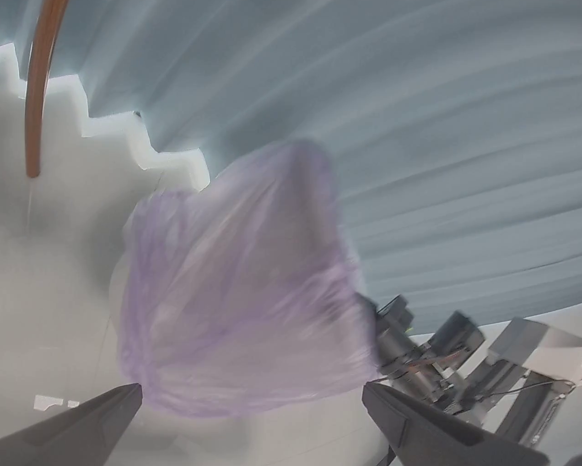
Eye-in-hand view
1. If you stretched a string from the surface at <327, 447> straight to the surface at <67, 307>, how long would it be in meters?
around 1.102 m
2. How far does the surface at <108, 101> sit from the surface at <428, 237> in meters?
around 1.043 m
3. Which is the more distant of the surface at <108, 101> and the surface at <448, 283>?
the surface at <448, 283>
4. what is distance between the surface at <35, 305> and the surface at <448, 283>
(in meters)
around 1.478 m
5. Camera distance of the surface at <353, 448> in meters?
around 0.966 m
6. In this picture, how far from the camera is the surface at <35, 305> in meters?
around 0.245 m
